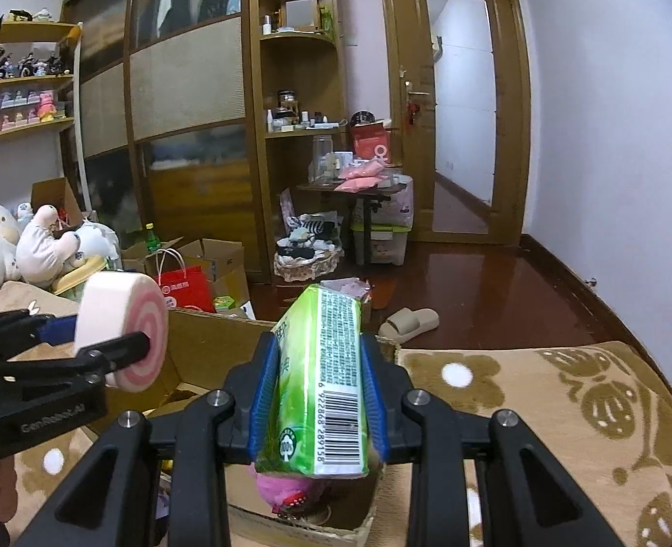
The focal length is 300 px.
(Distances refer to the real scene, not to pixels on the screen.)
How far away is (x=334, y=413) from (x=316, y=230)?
1218 mm

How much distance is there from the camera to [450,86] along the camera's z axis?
1.456 meters

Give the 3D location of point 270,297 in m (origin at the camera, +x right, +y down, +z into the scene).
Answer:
(-0.288, 0.106, 1.300)

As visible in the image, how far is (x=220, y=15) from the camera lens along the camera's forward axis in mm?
870

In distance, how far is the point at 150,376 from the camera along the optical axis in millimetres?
169

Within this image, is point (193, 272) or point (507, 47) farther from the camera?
point (507, 47)

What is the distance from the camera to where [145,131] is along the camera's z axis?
1.116 metres

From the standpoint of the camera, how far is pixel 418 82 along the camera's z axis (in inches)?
56.60

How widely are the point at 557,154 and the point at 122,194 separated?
2556mm

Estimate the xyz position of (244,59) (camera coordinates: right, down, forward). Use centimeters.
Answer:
(-35.7, -86.5, 95.4)

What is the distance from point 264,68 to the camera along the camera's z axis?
99.9 cm

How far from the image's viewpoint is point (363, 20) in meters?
1.285

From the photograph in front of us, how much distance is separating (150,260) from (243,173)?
567mm

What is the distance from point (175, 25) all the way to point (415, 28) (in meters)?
1.310

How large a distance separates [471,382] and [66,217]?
1.564 meters

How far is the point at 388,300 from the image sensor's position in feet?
4.260

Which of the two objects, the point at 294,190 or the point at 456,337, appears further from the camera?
the point at 294,190

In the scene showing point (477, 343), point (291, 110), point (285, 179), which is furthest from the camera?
point (285, 179)

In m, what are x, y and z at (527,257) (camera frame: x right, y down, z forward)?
(1.265, -0.095, 1.698)

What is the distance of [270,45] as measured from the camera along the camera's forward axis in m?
0.986

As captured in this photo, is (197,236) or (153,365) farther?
(197,236)

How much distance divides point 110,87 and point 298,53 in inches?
40.22

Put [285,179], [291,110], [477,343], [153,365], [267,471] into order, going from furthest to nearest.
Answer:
[285,179] > [291,110] > [477,343] > [153,365] > [267,471]
